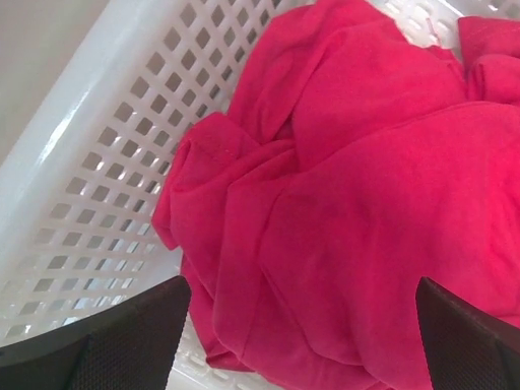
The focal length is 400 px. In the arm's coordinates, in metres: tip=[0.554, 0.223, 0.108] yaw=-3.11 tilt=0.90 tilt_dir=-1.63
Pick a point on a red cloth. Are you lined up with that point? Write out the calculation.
Red cloth: at (369, 165)
Spot straight below the gripper: (296, 279)
Gap right in the picture ≈ 0.033 m
Gap up in the picture ≈ 0.050 m
Picture right, in the arm's axes = (cos(yaw), sin(yaw)) = (cos(-3.11), sin(-3.11)) = (-1.000, -0.032)
Picture up, in the arm's axes = (-sin(yaw), cos(yaw)) = (0.032, -1.000)
Move = gap right * picture right + gap up * picture up = 0.033 * (-1.000, -0.032) + 0.050 * (0.032, -1.000) = (-0.031, -0.051) m
New position = tip + move = (0.554, 0.223) + (-0.031, -0.051) = (0.523, 0.172) m
Distance to move = sqrt((-0.031)^2 + (-0.051)^2) = 0.060 m
Lined up (within 0.02 m)? 0.060 >= 0.02, so no
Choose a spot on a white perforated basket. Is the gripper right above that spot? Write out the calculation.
White perforated basket: at (158, 63)
Spot straight below the gripper: (296, 279)
Gap right in the picture ≈ -0.050 m
Gap up in the picture ≈ 0.076 m
Picture right, in the arm's axes = (cos(yaw), sin(yaw)) = (cos(-3.11), sin(-3.11)) = (-1.000, -0.032)
Picture up, in the arm's axes = (-sin(yaw), cos(yaw)) = (0.032, -1.000)
Move = gap right * picture right + gap up * picture up = -0.050 * (-1.000, -0.032) + 0.076 * (0.032, -1.000) = (0.052, -0.074) m
New position = tip + move = (0.554, 0.223) + (0.052, -0.074) = (0.606, 0.149) m
Distance to move = sqrt(0.052^2 + (-0.074)^2) = 0.090 m
Lined up (within 0.02 m)? 0.090 >= 0.02, so no
